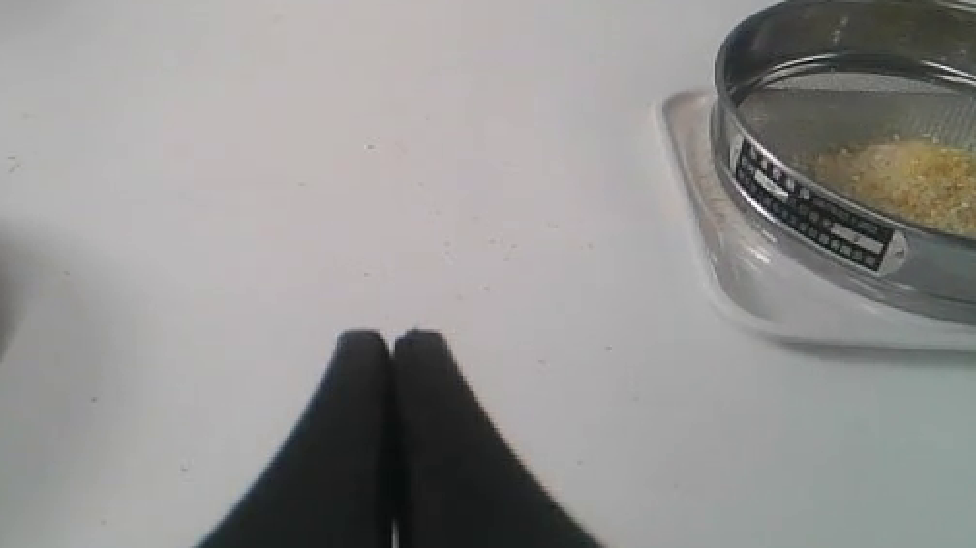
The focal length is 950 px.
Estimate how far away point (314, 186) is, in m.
0.49
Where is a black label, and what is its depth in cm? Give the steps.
Location: (825, 223)
Edges: (737, 165), (883, 256)
Apparent size = sqrt((883 - 737)^2 + (256 - 165)^2) = 172 px
True size ≈ 7.4 cm
Distance = focal length * true size / apparent size = 950 * 7.4 / 172 = 40.9 cm
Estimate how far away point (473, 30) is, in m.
0.64
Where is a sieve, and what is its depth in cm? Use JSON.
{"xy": [825, 74], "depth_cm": 55.2}
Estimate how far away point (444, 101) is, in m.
0.56
